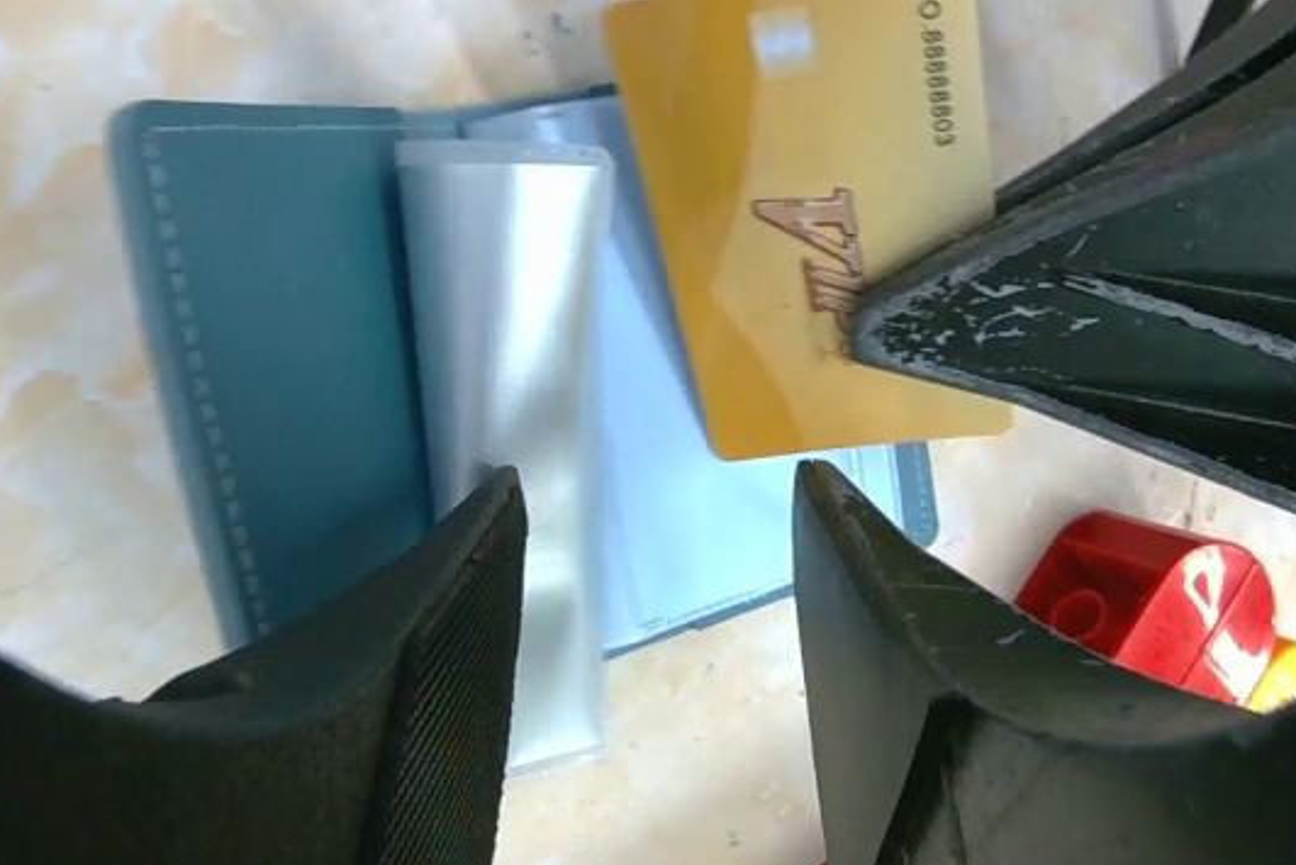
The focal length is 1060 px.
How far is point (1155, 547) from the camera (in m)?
0.220
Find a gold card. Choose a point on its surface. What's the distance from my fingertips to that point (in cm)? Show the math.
Where the fingertips would meet: pixel (665, 488), depth ≈ 14.9 cm
Gold card: pixel (802, 76), depth ≈ 15.6 cm
Forward = object depth - fingertip depth = 15.6 - 14.9 = 0.7 cm
Right of the fingertips ≈ 2.0 cm
Down from the fingertips ≈ -6.0 cm
Total distance = sqrt(forward^2 + right^2 + down^2) = sqrt(0.7^2 + 2.0^2 + (-6.0)^2) = 6.4 cm
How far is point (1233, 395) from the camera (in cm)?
15.7
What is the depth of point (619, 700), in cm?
20.2
